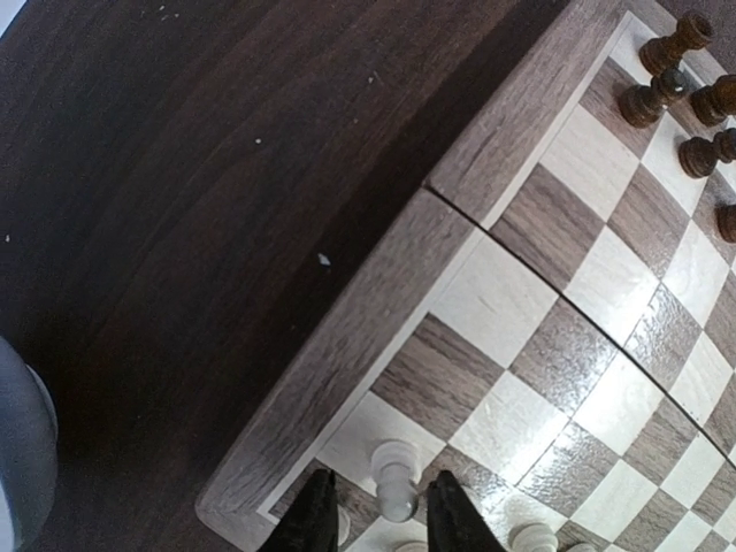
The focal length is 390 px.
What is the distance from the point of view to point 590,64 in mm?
110

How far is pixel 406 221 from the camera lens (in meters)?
0.112

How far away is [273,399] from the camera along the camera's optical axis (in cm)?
11.5

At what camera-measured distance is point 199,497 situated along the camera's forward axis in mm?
118

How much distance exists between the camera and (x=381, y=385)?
0.373 feet

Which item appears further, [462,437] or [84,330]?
[84,330]

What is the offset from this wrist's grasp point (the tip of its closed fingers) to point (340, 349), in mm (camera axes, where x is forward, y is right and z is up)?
(21, -12, 35)

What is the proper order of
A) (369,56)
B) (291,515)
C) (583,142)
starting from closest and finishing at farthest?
(291,515)
(583,142)
(369,56)

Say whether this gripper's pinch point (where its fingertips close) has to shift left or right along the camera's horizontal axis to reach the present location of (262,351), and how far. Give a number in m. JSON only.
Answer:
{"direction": "left", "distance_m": 0.044}

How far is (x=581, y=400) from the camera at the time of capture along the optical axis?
11.3 cm

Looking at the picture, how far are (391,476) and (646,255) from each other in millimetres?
109

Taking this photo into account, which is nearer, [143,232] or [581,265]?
[581,265]

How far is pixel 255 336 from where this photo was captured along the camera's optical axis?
0.139m

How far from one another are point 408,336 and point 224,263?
7.5 centimetres

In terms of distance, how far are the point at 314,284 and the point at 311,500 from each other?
0.079m

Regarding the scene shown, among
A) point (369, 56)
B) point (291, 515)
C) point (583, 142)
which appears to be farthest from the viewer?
point (369, 56)

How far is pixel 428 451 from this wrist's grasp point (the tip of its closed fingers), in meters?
0.026

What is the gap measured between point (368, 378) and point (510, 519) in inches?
2.89

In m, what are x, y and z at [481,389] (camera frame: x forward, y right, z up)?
(0.113, 0.031, -0.031)

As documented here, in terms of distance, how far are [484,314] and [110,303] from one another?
149mm

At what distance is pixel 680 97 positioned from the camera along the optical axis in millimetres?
86

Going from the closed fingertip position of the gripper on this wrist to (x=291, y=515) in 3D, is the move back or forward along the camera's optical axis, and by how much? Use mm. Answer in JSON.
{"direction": "back", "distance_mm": 24}

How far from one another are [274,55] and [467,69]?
7.9 centimetres

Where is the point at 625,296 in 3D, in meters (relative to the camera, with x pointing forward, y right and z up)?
(0.112, 0.082, -0.003)

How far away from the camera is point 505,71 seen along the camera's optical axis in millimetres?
135

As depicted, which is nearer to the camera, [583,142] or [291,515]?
[291,515]

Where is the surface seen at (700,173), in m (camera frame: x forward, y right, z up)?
(0.105, 0.119, 0.042)
